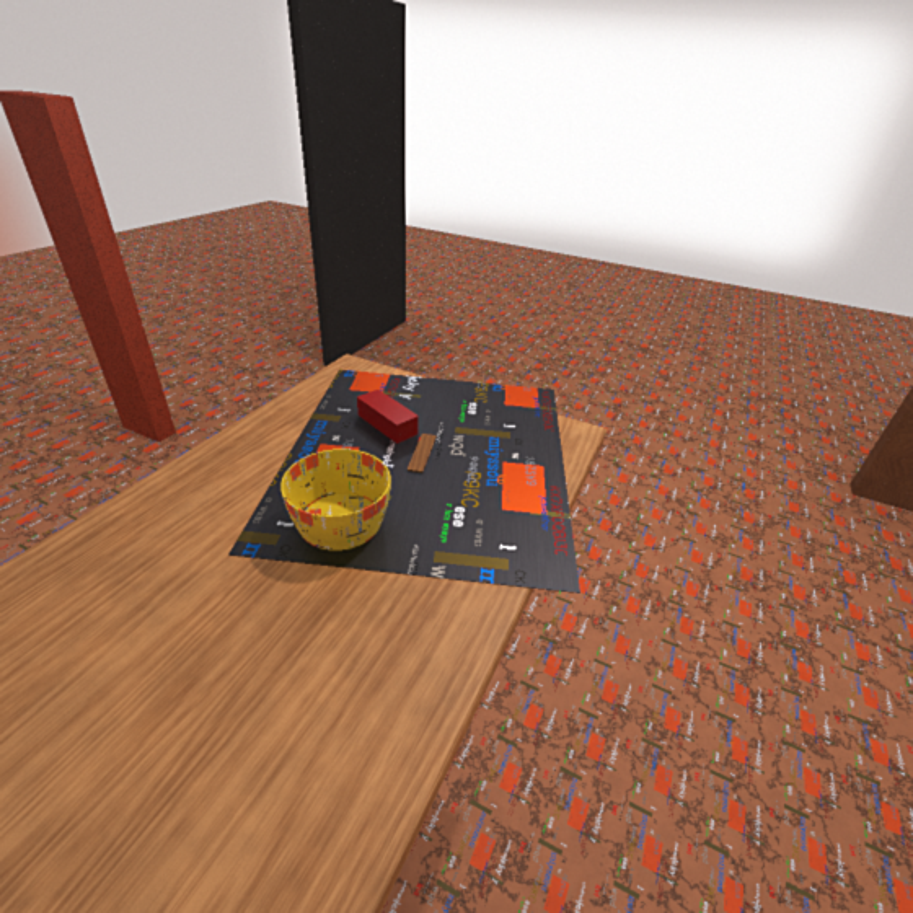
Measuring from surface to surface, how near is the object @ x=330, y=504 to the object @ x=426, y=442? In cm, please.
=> 7.6 cm.
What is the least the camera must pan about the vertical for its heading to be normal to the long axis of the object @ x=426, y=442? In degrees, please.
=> 80°.
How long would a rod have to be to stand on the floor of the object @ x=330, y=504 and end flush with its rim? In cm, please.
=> 6.2 cm.
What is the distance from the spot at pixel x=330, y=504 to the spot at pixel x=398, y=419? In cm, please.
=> 17.8 cm.
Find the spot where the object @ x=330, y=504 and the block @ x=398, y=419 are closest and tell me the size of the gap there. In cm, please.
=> 12.0 cm.
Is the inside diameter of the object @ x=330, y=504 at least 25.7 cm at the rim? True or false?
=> False.
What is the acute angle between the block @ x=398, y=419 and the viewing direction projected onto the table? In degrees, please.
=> 45°.
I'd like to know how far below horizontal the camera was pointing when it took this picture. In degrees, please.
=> 36°.
